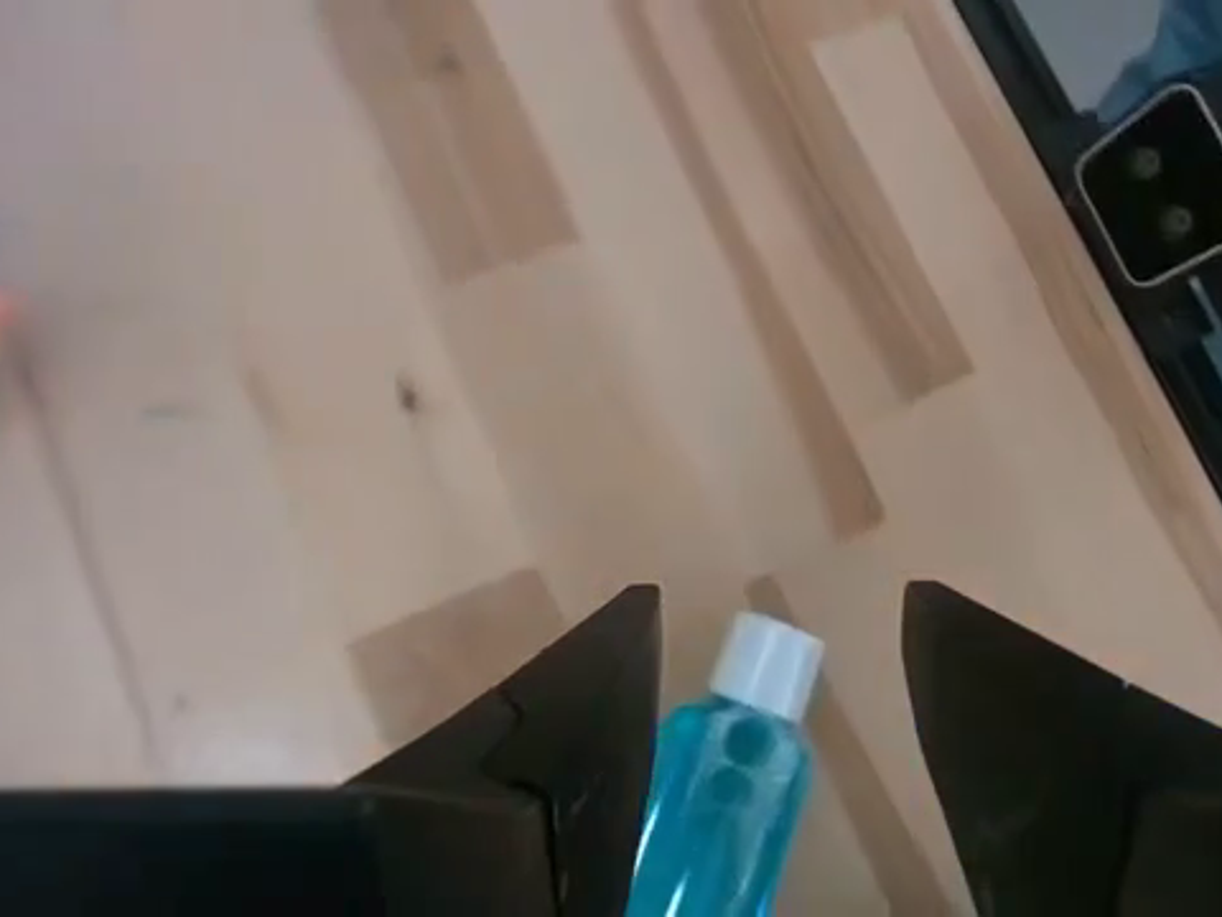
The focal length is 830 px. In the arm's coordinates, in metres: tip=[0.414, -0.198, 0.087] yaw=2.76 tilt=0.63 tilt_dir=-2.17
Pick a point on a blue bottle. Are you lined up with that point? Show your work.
Blue bottle: pixel (731, 780)
Going straight down, the gripper lands at: (699, 644)
Error right in the picture ≈ 0.005 m
Error up in the picture ≈ -0.029 m
Picture right, in the arm's axes = (cos(yaw), sin(yaw)) = (cos(2.76), sin(2.76)) = (-0.928, 0.372)
Picture up, in the arm's axes = (-sin(yaw), cos(yaw)) = (-0.372, -0.928)
Move = error right · picture right + error up · picture up = 0.005 · (-0.928, 0.372) + (-0.029) · (-0.372, -0.928) = (0.006, 0.029) m
New position = tip + move = (0.414, -0.198) + (0.006, 0.029) = (0.420, -0.169) m
Distance to move = √(0.006² + 0.029²) = 0.030 m
Lined up (within 0.02 m)? 0.030 ≥ 0.02, so no
